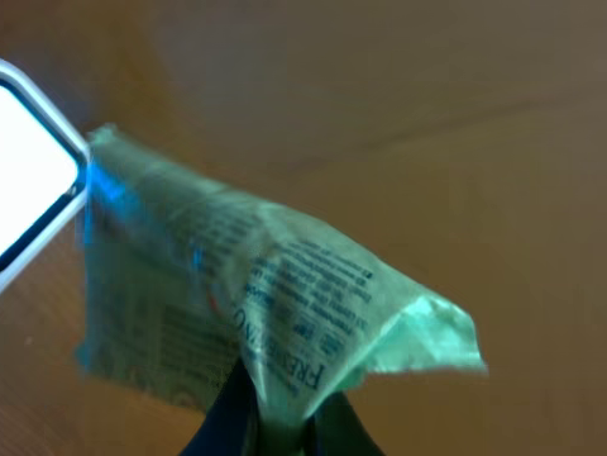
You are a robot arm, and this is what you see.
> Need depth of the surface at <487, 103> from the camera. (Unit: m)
0.229 m.
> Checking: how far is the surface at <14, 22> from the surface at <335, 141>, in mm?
231 mm.
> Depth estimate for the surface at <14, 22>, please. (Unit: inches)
10.4 in.
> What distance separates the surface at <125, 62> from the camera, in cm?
26.2 cm.
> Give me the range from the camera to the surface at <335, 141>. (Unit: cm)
26.0 cm.
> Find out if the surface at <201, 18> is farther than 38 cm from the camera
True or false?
False.
